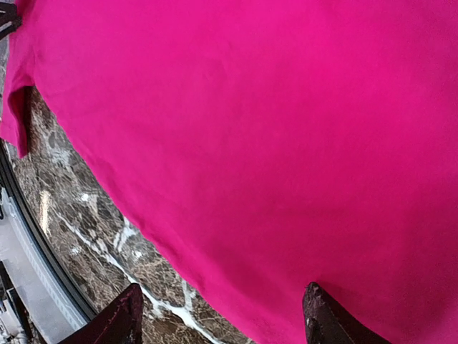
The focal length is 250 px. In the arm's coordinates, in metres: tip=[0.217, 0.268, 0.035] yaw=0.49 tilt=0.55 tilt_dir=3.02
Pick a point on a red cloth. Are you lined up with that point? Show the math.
Red cloth: pixel (274, 139)
Where the gripper would land: (242, 274)
Gap right in the picture ≈ 0.014 m
Gap up in the picture ≈ 0.064 m
Picture right, in the arm's axes = (cos(yaw), sin(yaw)) = (cos(0.49), sin(0.49)) = (0.882, 0.471)
Picture up, in the arm's axes = (-sin(yaw), cos(yaw)) = (-0.471, 0.882)
Move = gap right × picture right + gap up × picture up = 0.014 × (0.882, 0.471) + 0.064 × (-0.471, 0.882) = (-0.018, 0.063) m
Target = tip + move = (0.217, 0.268) + (-0.018, 0.063) = (0.199, 0.331) m
Length of the move = √((-0.018)² + 0.063²) = 0.066 m
Lined up (within 0.02 m)? 0.066 ≥ 0.02, so no
